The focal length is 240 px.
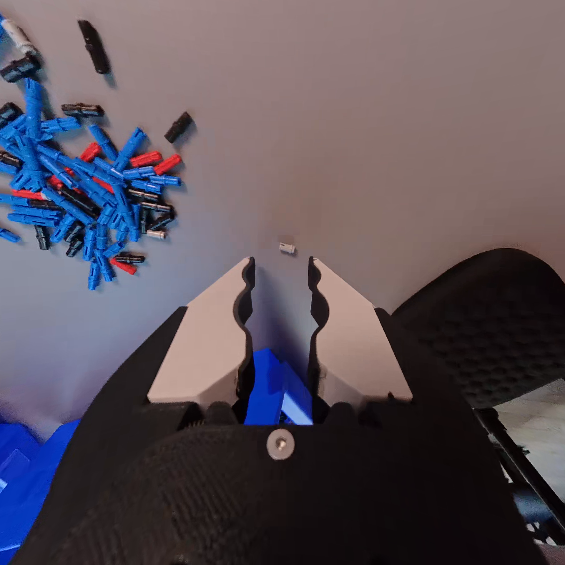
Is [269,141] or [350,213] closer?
[269,141]

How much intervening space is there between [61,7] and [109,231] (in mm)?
97

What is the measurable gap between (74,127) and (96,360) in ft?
0.611

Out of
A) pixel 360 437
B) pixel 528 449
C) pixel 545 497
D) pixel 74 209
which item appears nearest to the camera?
pixel 360 437

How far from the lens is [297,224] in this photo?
0.495 ft

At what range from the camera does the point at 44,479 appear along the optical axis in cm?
19.9

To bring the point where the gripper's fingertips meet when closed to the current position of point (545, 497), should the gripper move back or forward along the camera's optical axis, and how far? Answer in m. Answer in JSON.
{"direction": "forward", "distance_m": 0.268}

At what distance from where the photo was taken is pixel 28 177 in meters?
0.126

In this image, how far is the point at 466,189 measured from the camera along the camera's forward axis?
5.61 inches

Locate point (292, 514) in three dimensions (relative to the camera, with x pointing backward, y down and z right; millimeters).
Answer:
(-41, 40, 2)

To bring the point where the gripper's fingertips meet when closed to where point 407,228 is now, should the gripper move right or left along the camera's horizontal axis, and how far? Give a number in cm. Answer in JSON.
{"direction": "right", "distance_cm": 8.2}

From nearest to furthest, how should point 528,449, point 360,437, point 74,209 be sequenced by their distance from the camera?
1. point 360,437
2. point 74,209
3. point 528,449

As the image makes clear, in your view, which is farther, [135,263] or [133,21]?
[135,263]

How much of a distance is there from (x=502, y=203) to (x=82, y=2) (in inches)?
9.18

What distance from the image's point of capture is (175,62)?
10.7 cm

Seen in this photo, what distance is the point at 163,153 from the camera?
0.126 meters

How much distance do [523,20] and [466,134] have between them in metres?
0.043

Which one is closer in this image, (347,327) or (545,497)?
(347,327)

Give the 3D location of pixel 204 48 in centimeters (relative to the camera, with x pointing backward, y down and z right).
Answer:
(-10.5, -10.4, -3.5)

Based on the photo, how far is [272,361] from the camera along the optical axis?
0.193m

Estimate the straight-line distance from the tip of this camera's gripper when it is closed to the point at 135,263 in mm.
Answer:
100

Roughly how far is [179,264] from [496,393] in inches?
12.12

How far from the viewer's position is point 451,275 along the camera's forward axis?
0.169m

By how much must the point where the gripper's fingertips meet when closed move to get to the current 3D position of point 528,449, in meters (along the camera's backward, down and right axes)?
(-1.846, 1.422, 2.077)

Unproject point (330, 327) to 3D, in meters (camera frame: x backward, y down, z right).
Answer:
(-0.085, 0.016, 0.017)

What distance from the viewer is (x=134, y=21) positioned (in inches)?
3.91

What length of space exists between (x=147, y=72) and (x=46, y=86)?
0.156 ft
